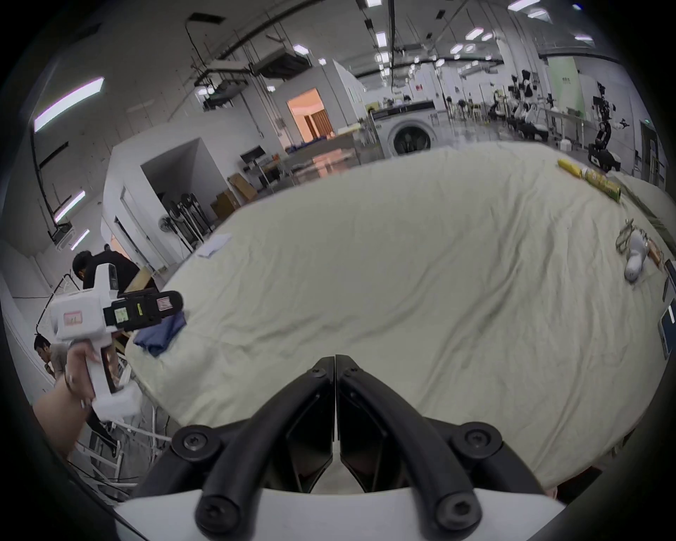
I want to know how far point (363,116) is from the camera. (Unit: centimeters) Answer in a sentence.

Point (363,116) appears at a camera distance of 521.1 cm.

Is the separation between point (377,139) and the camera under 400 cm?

Yes

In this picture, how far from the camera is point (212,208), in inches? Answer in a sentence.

The camera is separated from point (212,208) by 194.3 in.

